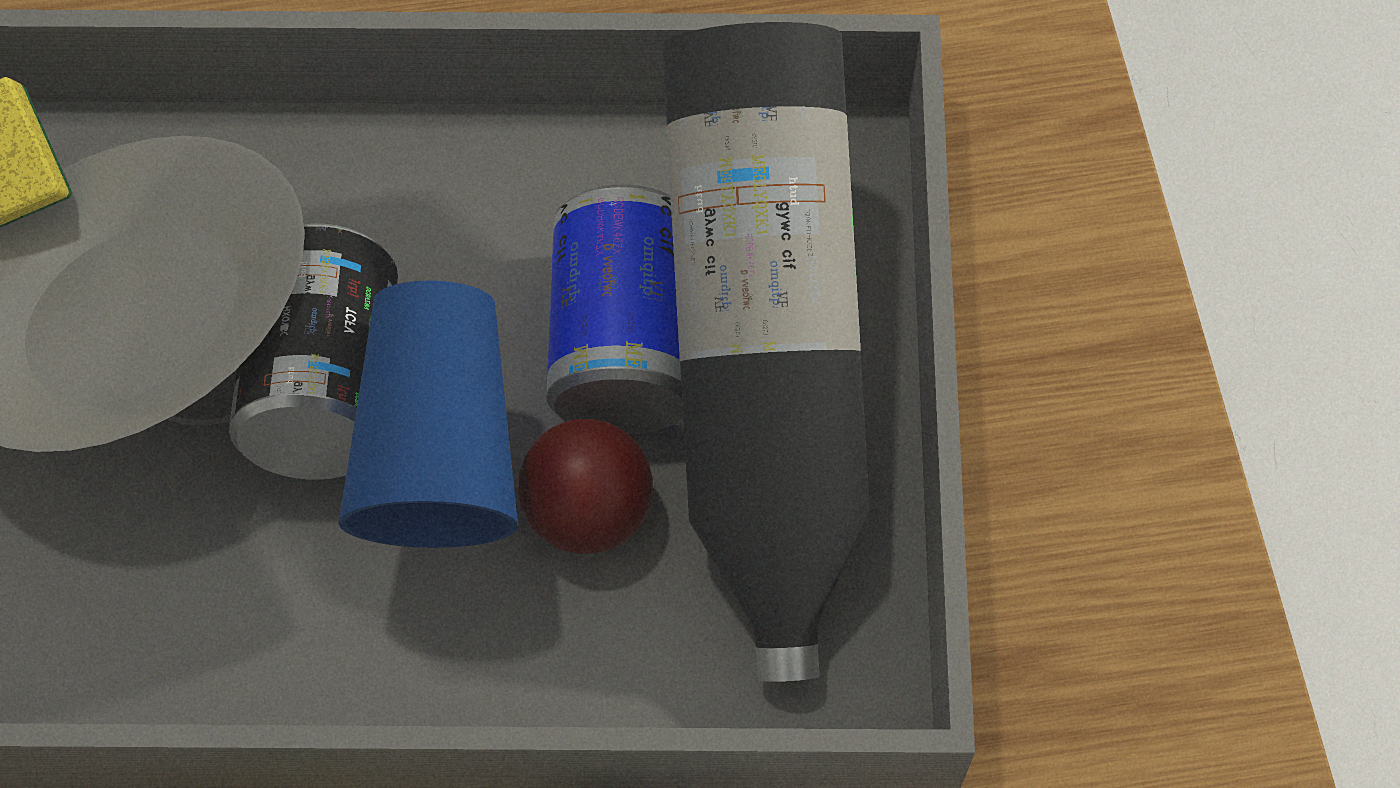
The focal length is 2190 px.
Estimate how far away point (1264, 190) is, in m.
2.03
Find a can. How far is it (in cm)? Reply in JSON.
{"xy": [614, 310], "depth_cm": 107.9}
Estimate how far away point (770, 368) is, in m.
1.02
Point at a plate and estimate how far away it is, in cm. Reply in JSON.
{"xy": [140, 288], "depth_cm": 110.8}
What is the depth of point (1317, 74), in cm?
208.1
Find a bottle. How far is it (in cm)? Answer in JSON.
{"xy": [768, 321], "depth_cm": 102.3}
